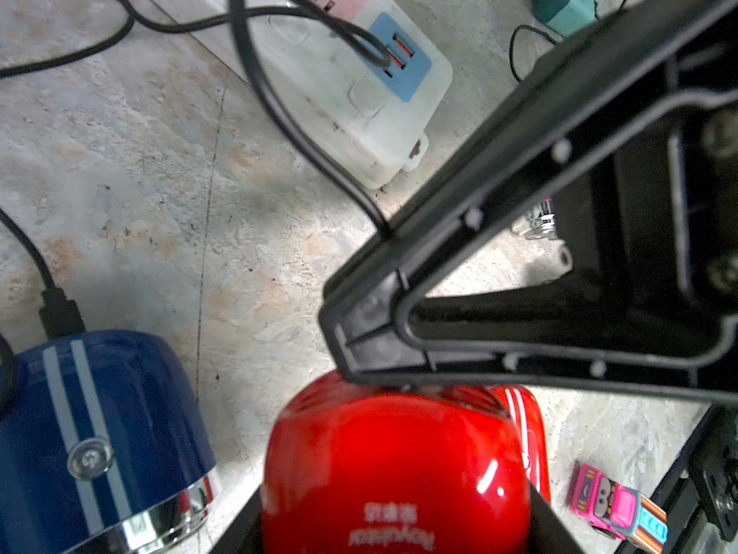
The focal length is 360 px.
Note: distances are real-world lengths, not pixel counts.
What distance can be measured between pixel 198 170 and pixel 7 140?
2.36 inches

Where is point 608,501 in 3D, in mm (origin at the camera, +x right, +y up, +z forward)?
(146, -128, 206)

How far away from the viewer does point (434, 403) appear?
0.071 m

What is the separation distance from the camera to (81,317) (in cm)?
14.0

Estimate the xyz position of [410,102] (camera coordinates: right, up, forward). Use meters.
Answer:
(0.022, 0.082, 0.183)

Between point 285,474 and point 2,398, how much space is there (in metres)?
0.090

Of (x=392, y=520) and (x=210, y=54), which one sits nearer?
(x=392, y=520)

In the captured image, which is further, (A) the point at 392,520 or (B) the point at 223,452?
(B) the point at 223,452

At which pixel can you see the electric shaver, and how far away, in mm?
[394,488], 68 mm

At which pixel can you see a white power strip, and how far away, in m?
[361, 125], 0.169 m

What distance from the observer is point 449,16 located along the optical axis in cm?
24.9

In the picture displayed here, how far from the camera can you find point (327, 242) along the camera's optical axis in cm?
18.3

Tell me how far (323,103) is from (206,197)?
6.4 cm

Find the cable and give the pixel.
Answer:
(277, 108)

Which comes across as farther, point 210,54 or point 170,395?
point 210,54

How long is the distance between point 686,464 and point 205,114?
0.419 metres

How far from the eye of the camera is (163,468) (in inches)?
4.59

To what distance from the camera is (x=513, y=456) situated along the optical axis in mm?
72

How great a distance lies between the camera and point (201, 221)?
0.530ft

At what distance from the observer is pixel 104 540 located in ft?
0.348
